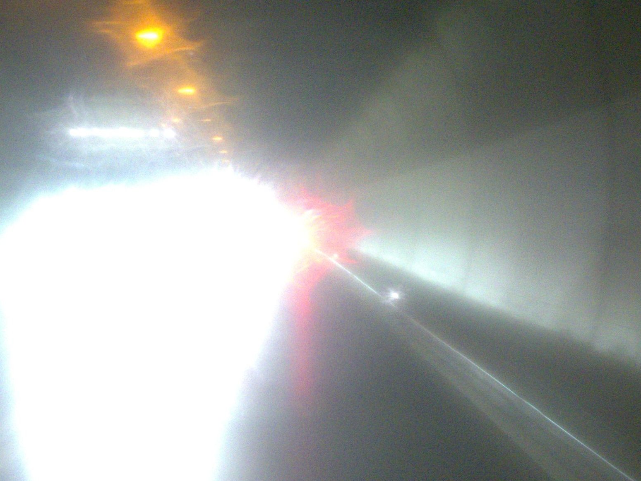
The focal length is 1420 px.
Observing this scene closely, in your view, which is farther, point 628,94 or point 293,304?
point 293,304

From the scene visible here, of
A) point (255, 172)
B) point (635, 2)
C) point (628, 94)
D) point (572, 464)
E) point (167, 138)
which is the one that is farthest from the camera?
point (167, 138)

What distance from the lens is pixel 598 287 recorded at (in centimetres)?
1521

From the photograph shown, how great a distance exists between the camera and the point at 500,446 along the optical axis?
10284 mm

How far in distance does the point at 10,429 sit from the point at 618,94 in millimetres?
7150

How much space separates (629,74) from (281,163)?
685 inches

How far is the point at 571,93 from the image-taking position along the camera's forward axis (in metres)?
16.3

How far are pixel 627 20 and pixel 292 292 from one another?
58.8 feet

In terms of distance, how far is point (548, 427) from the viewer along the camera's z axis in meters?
9.73

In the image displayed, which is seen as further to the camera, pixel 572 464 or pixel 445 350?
pixel 445 350

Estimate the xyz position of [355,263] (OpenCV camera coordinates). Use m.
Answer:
(0.76, 0.51, 30.99)

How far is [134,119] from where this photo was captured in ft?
114

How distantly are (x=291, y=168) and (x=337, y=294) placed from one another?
2.90 meters

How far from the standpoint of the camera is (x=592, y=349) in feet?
46.0

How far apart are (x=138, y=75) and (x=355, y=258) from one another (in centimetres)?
743

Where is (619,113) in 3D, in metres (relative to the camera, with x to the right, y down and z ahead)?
(2.91, -1.23, 13.83)

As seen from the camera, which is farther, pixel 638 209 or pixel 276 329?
pixel 276 329

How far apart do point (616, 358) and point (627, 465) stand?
479cm

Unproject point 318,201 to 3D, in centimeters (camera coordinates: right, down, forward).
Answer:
(-5, -85, 3101)

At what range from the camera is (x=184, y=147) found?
113ft

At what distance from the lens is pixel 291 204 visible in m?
30.9

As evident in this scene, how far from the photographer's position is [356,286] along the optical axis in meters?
30.9

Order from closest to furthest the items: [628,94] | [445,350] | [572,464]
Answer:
1. [572,464]
2. [628,94]
3. [445,350]
